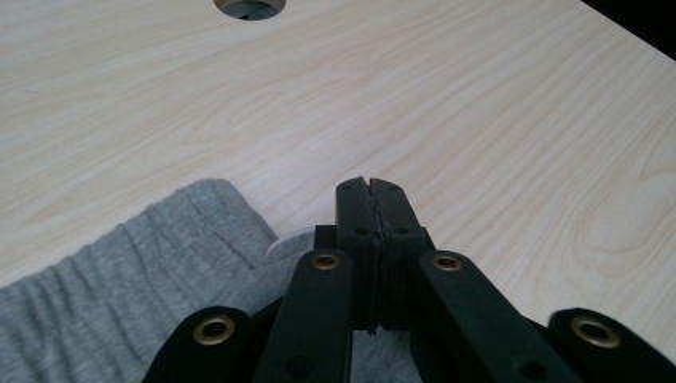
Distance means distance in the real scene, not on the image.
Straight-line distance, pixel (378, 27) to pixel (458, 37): 2.4 inches.
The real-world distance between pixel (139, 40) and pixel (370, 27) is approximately 6.0 inches.
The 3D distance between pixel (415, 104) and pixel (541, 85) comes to 3.9 inches.
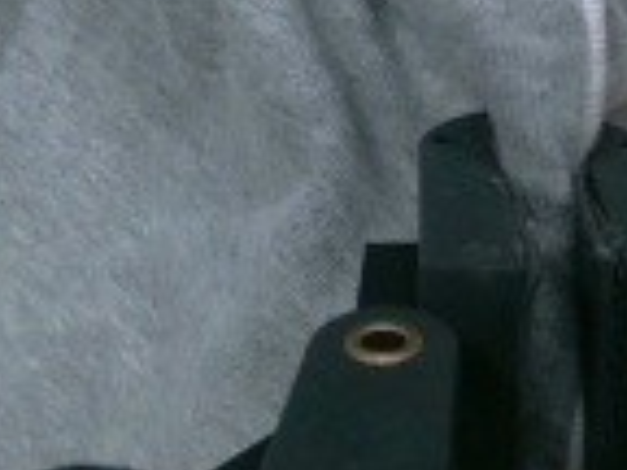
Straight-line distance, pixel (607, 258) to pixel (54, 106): 4.3 inches.
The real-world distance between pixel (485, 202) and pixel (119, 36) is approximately 3.5 inches.
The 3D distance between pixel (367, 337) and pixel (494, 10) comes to 1.9 inches.
